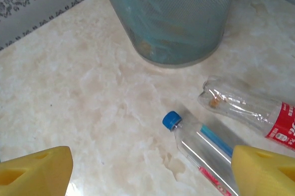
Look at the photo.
> how do i move the hand so it points straight at the bin near column 175, row 19, left/right and up/down
(Unit: cm)
The move is 3.7cm right and 2.9cm up.
> Along the direction of approach, how far does the blue-capped bottle near column 201, row 145 lie ahead of the tips (cm)?
17.3cm.
> Say whether the red-labelled bottle near column 251, row 110 is less than 40cm from the pincer tips. Write 1 for yes and 0 for no.
1
> Relative to the gripper, how far over to the left or right is the blue-capped bottle near column 201, row 145 (cm)?
Around 8.2cm right.
> Looking down the gripper's axis, how far ahead of the tips is the bin near column 175, row 19 (cm)?
22.9cm from the fingertips.
